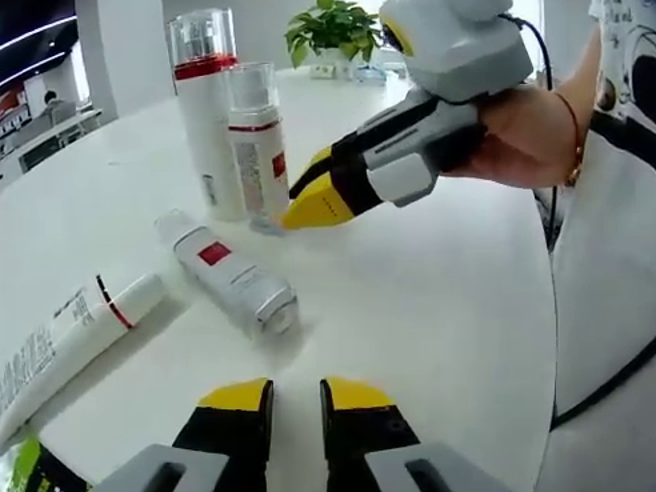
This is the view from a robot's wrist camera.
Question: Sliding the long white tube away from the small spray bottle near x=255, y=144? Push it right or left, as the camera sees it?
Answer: left

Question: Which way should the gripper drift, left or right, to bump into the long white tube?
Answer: left

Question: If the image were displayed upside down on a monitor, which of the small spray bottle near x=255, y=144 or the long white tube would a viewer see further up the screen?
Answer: the long white tube

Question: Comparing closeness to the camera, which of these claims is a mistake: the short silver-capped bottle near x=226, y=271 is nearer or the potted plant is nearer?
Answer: the potted plant is nearer

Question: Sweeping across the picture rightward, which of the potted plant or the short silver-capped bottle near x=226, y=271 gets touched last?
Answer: the potted plant

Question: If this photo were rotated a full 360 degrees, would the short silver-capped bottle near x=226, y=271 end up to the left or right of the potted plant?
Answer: left

